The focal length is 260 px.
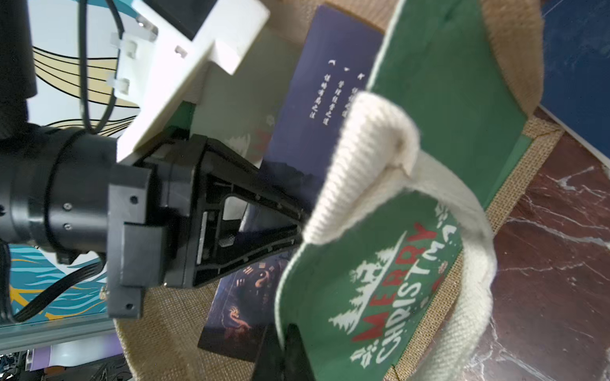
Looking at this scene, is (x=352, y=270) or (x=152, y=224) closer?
(x=152, y=224)

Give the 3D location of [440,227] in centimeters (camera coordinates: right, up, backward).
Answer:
(7.4, -1.9, -15.4)

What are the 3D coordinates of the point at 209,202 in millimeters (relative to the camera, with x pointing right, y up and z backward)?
(-45, -5, -121)

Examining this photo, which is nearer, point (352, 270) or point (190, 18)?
point (190, 18)

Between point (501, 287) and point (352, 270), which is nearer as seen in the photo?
point (352, 270)

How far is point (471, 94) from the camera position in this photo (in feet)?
0.366

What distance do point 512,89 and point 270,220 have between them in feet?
0.444

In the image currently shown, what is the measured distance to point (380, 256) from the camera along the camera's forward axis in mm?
135

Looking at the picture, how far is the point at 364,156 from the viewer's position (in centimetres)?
6.5

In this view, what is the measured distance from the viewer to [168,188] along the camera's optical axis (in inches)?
4.14

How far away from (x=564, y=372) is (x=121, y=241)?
296 millimetres

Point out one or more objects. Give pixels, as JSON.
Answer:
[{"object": "rope handle", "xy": [379, 138]}]

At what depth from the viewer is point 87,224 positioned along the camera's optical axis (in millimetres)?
109

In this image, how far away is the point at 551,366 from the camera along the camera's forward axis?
8.40 inches

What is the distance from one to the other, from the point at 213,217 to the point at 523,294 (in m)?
0.245

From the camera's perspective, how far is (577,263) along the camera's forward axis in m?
0.210

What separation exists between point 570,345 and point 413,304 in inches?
4.89

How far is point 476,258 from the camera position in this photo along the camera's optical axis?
0.449 ft
